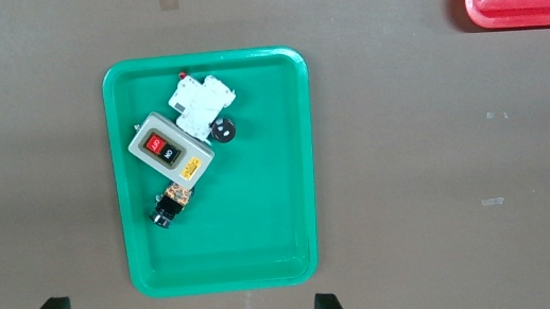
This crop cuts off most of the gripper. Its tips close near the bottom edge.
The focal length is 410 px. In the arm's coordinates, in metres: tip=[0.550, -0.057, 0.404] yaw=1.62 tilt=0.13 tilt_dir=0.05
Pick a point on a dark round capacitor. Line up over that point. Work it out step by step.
Dark round capacitor: at (223, 130)
Spot straight below the gripper: (212, 135)
Offset right in the picture ≈ 0.014 m
Offset up in the picture ≈ 0.007 m
Picture right, in the arm's axes = (cos(yaw), sin(yaw)) = (cos(1.62), sin(1.62)) = (-0.049, 0.999)
Picture up, in the arm's axes = (-sin(yaw), cos(yaw)) = (-0.999, -0.049)
Move = offset right × picture right + offset up × picture up = 0.014 × (-0.049, 0.999) + 0.007 × (-0.999, -0.049) = (-0.008, 0.014) m
Target = tip + move = (0.550, -0.057) + (-0.008, 0.014) = (0.542, -0.043) m
Distance to move = √((-0.008)² + 0.014²) = 0.016 m
Lined up already (within 0.02 m)? 0.016 < 0.02, so yes
